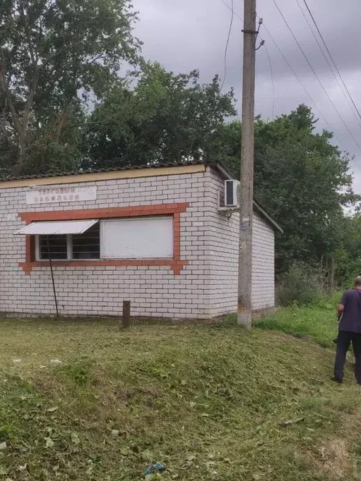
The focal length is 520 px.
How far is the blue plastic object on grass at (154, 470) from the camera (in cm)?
446.1
